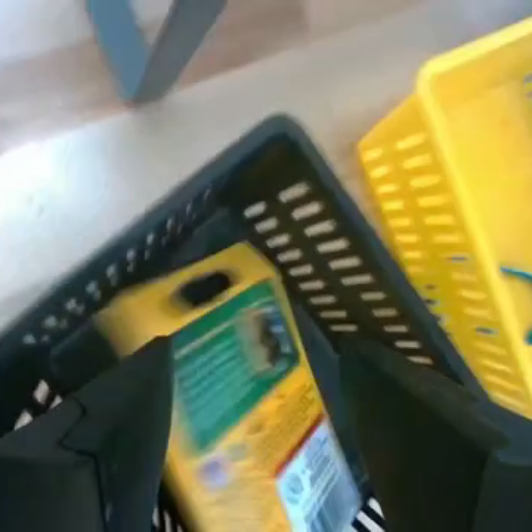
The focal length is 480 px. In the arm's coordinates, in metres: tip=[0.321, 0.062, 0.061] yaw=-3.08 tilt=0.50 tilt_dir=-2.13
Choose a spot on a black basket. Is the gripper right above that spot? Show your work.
Black basket: pixel (266, 185)
Where the gripper would land: (211, 338)
Gap right in the image ≈ 0.015 m
Gap up in the image ≈ 0.047 m
Image right, in the arm's axes = (cos(yaw), sin(yaw)) = (cos(-3.08), sin(-3.08)) = (-0.998, -0.062)
Image up, in the arm's axes = (-sin(yaw), cos(yaw)) = (0.062, -0.998)
Move = gap right × image right + gap up × image up = 0.015 × (-0.998, -0.062) + 0.047 × (0.062, -0.998) = (-0.012, -0.048) m
Target = tip + move = (0.321, 0.062) + (-0.012, -0.048) = (0.309, 0.014) m
Length of the move = √((-0.012)² + (-0.048)²) = 0.049 m
Lined up (within 0.02 m)? 0.049 ≥ 0.02, so no
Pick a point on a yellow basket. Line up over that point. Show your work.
Yellow basket: pixel (526, 160)
Where the gripper would land: (211, 338)
Gap right in the image ≈ 0.158 m
Gap up in the image ≈ 0.074 m
Image right, in the arm's axes = (cos(yaw), sin(yaw)) = (cos(-3.08), sin(-3.08)) = (-0.998, -0.062)
Image up, in the arm's axes = (-sin(yaw), cos(yaw)) = (0.062, -0.998)
Move = gap right × image right + gap up × image up = 0.158 × (-0.998, -0.062) + 0.074 × (0.062, -0.998) = (-0.153, -0.084) m
Target = tip + move = (0.321, 0.062) + (-0.153, -0.084) = (0.168, -0.022) m
Length of the move = √((-0.153)² + (-0.084)²) = 0.175 m
Lined up to begin with (within 0.02 m)? 0.175 ≥ 0.02, so no
